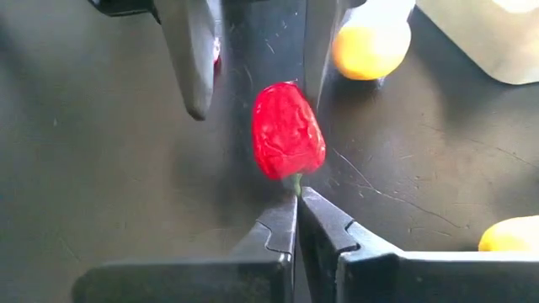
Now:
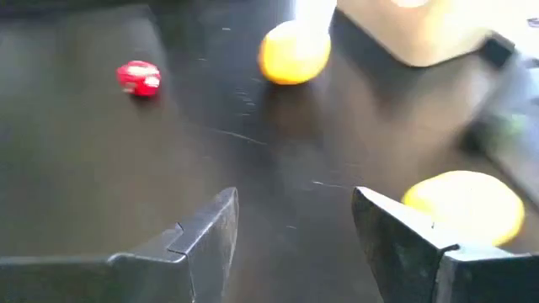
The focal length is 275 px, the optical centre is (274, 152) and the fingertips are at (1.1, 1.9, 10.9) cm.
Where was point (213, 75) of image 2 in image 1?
[277, 58]
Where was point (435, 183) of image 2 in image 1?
[526, 223]
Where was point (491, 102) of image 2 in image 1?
out of view
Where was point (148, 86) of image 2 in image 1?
[210, 56]
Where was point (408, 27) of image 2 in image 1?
[503, 35]
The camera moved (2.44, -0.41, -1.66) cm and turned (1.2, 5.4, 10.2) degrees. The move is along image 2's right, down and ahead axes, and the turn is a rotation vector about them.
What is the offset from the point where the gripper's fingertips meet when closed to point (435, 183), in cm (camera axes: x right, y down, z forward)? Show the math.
Match in image 1: (526, 223)
Lens distortion: small
Corrected for the turn = (526, 223) rotated by (-1.2, -5.4, -10.2) degrees = (491, 183)
Disparity in x = 491 - 435 = 56 px
Pixels from centre = 491 - 274 = 217 px
Depth = (focal length · move right - pixels from centre · move ahead) / disparity = (275 · 2.44 - 217 · (-1.66)) / 56 = (671 - (-360.22)) / 56 = 1031.22 / 56 = 18.4 cm
Right of the camera = (x - centre x) · depth / focal length = (435 - 274) · 18.4 / 275 = 10.8 cm
Down from the camera = (y - centre y) · depth / focal length = (183 - 152) · 18.4 / 275 = 2.1 cm
From the fingertips = (right, down, depth) - fingertips = (10.8, 2.1, 18.4) - (1.1, 1.9, 10.9) = (9.7, 0.2, 7.5) cm
Between the fingers? no
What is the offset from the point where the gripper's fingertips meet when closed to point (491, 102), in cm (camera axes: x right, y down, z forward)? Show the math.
Match in image 1: out of view, so can't triangulate
Estimated depth ≈ 23.7 cm
Right of the camera ≈ 19.0 cm
Down from the camera ≈ -4.4 cm
From the fingertips = (right, down, depth) - fingertips = (19.0, -4.4, 23.7) - (1.1, 1.9, 10.9) = (17.9, -6.3, 12.8) cm
Between the fingers? no
